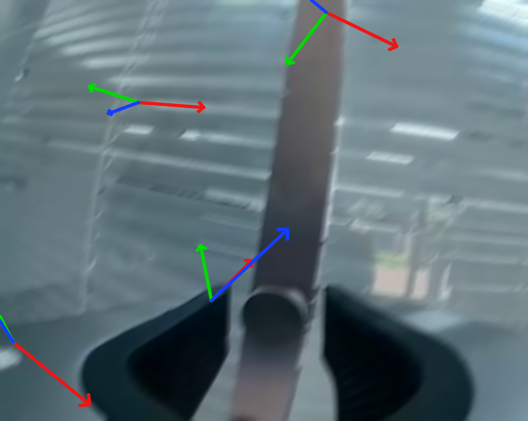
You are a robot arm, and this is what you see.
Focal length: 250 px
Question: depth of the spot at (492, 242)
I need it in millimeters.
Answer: 140

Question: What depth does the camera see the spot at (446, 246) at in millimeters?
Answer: 149

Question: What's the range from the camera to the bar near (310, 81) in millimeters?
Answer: 99

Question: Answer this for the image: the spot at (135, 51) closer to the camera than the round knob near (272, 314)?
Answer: No.

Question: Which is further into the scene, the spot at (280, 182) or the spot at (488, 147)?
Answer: spot at (488, 147)

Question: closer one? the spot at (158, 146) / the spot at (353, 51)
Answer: spot at (353, 51)

